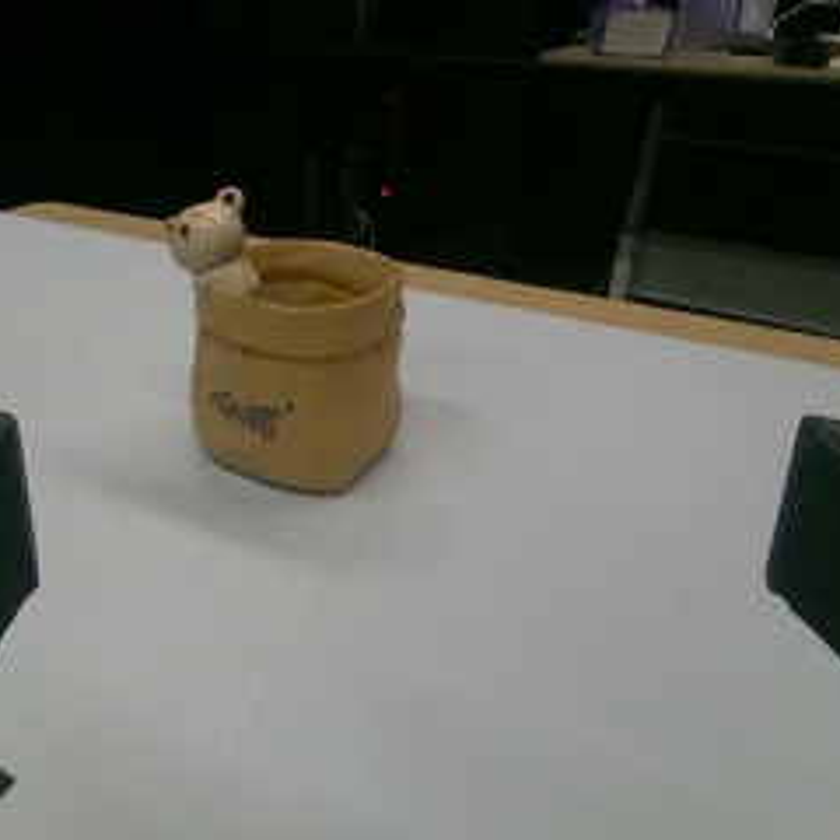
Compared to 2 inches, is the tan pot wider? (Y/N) Y
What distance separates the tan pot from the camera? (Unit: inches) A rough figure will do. approx. 10 inches
